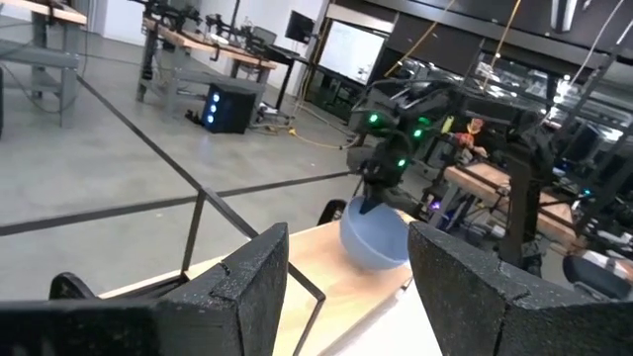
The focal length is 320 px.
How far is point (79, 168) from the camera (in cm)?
195.5
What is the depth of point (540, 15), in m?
3.76
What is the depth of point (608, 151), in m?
2.85
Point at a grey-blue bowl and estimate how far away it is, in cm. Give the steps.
Pixel: (374, 231)
Edges: (374, 209), (374, 269)
Apparent span = 269 - 209 = 60 px
True span ~ 12.1 cm
Depth = focal length * true span / apparent span = 320 * 12.1 / 60 = 64.5 cm
